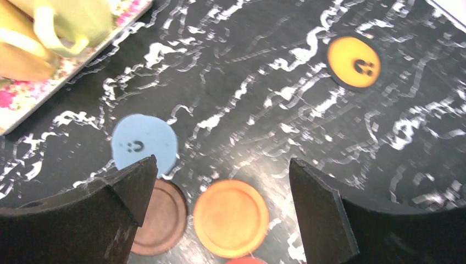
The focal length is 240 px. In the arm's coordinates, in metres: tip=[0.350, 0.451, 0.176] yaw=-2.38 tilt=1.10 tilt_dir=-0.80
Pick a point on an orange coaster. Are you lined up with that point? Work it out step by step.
Orange coaster: pixel (230, 214)
Going straight down, the gripper lands at: (229, 176)
Error right in the image ~ 0.001 m
Error up in the image ~ -0.045 m
Image right, in the arm's axes = (cos(yaw), sin(yaw)) = (cos(-2.38), sin(-2.38)) = (-0.724, -0.690)
Image up, in the arm's axes = (-sin(yaw), cos(yaw)) = (0.690, -0.724)
Move = error right * image right + error up * image up = 0.001 * (-0.724, -0.690) + (-0.045) * (0.690, -0.724) = (-0.032, 0.032) m
Goal = tip + move = (0.350, 0.451) + (-0.032, 0.032) = (0.318, 0.483) m
Distance to move = sqrt((-0.032)**2 + 0.032**2) = 0.045 m
Lined up (within 0.02 m)? 0.045 >= 0.02, so no
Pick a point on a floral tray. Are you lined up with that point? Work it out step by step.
Floral tray: pixel (23, 94)
Going straight down, the gripper lands at: (229, 176)
Error right in the image ~ -0.276 m
Error up in the image ~ 0.109 m
Image right, in the arm's axes = (cos(yaw), sin(yaw)) = (cos(-2.38), sin(-2.38)) = (-0.724, -0.690)
Image up, in the arm's axes = (-sin(yaw), cos(yaw)) = (0.690, -0.724)
Move = error right * image right + error up * image up = -0.276 * (-0.724, -0.690) + 0.109 * (0.690, -0.724) = (0.275, 0.112) m
Goal = tip + move = (0.350, 0.451) + (0.275, 0.112) = (0.625, 0.563) m
Distance to move = sqrt(0.275**2 + 0.112**2) = 0.297 m
Lined up (within 0.02 m)? 0.297 >= 0.02, so no
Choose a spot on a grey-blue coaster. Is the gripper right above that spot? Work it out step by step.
Grey-blue coaster: pixel (144, 136)
Going straight down, the gripper lands at: (229, 176)
Error right in the image ~ -0.109 m
Error up in the image ~ 0.053 m
Image right, in the arm's axes = (cos(yaw), sin(yaw)) = (cos(-2.38), sin(-2.38)) = (-0.724, -0.690)
Image up, in the arm's axes = (-sin(yaw), cos(yaw)) = (0.690, -0.724)
Move = error right * image right + error up * image up = -0.109 * (-0.724, -0.690) + 0.053 * (0.690, -0.724) = (0.115, 0.037) m
Goal = tip + move = (0.350, 0.451) + (0.115, 0.037) = (0.465, 0.488) m
Distance to move = sqrt(0.115**2 + 0.037**2) = 0.121 m
Lined up (within 0.02 m)? 0.121 >= 0.02, so no
